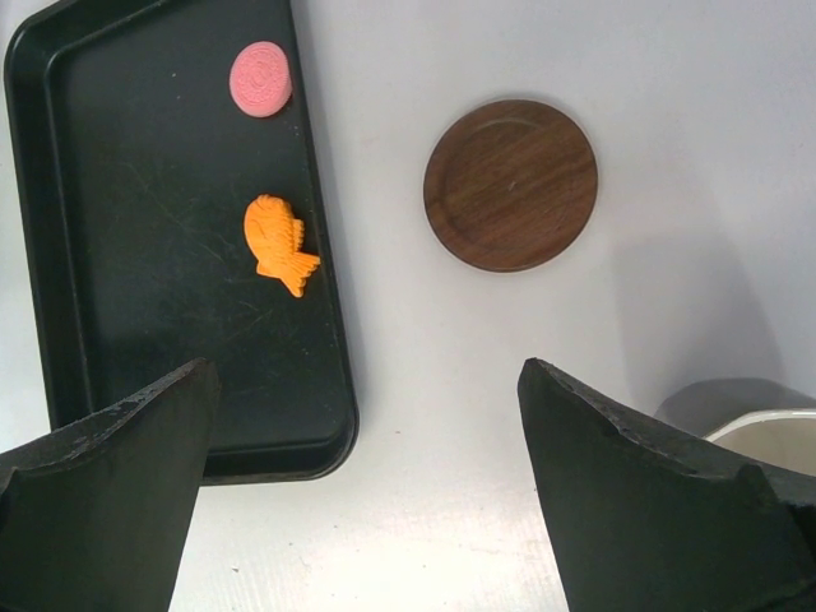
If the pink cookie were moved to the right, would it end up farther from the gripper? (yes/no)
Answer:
No.
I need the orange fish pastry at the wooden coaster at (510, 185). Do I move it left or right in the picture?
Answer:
Right.
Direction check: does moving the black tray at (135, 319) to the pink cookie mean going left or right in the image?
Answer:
Right.
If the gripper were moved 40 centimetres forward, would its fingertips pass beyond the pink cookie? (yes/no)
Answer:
Yes.
